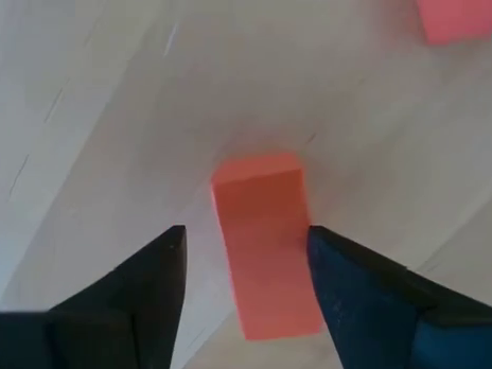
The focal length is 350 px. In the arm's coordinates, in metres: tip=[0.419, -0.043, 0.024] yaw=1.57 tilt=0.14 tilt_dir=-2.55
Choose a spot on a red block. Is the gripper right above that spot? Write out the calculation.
Red block: at (261, 242)
Spot straight below the gripper: (242, 241)
Gap right in the image ≈ 0.006 m
Gap up in the image ≈ 0.000 m
Image right, in the arm's axes = (cos(yaw), sin(yaw)) = (cos(1.57), sin(1.57)) = (0.001, 1.000)
Image up, in the arm's axes = (-sin(yaw), cos(yaw)) = (-1.000, 0.001)
Move = gap right × image right + gap up × image up = 0.006 × (0.001, 1.000) + 0.000 × (-1.000, 0.001) = (0.000, 0.006) m
Target = tip + move = (0.419, -0.043) + (0.000, 0.006) = (0.419, -0.037) m
Distance to move = √(0.000² + 0.006²) = 0.006 m
Lined up (within 0.02 m)? 0.006 < 0.02, so yes
